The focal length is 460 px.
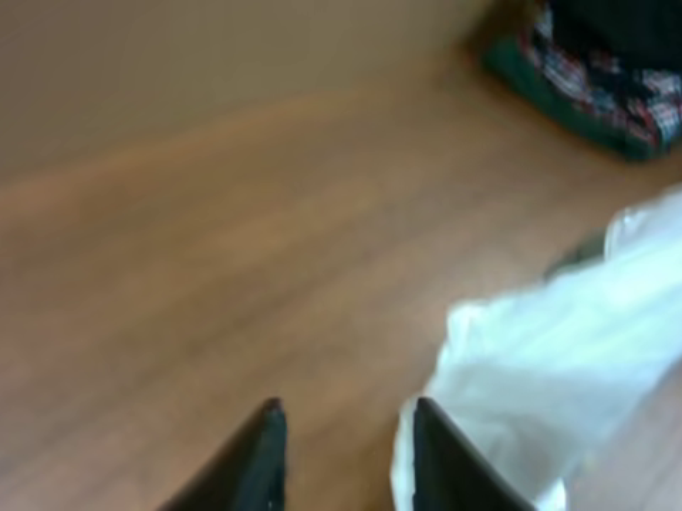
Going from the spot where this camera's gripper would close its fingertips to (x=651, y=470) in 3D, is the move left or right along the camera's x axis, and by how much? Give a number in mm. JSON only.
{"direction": "right", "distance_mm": 236}

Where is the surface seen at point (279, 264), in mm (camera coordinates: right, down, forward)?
(-54, 8, 404)

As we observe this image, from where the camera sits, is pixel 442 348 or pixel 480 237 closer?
pixel 442 348

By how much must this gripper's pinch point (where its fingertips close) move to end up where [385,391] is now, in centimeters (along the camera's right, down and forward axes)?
(3.3, 6.9, 25.5)

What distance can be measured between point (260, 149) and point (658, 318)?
393 millimetres

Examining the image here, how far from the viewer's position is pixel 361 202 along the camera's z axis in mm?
462

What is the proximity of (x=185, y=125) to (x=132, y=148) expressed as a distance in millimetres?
56

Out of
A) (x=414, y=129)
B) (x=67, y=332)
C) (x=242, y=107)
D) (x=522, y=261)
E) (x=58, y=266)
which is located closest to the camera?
(x=67, y=332)

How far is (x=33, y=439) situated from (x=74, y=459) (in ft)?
0.10

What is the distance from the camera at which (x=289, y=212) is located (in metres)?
0.44

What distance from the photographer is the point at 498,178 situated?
0.52 m

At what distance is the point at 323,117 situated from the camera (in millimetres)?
531

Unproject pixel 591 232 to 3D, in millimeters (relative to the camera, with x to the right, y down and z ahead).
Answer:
(269, -25, 486)

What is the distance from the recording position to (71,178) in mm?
426

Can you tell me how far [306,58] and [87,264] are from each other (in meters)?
0.31

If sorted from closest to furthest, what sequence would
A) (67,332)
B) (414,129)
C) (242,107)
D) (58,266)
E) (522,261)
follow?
(67,332)
(58,266)
(522,261)
(242,107)
(414,129)

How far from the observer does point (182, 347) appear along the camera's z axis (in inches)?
13.71

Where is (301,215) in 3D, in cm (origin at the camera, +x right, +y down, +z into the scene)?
(-3.7, -3.8, 44.0)

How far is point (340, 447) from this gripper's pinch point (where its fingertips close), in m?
0.25

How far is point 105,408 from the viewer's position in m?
0.32

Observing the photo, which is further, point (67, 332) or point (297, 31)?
point (297, 31)

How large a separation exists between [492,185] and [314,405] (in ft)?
1.03

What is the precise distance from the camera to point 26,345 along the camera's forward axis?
332 millimetres

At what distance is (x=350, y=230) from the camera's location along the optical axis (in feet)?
1.44

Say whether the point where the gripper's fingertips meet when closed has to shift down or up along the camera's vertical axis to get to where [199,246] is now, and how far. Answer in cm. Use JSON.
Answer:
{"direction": "up", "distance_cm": 4.2}

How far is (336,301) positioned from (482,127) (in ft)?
1.05

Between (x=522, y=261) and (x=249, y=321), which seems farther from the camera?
(x=522, y=261)
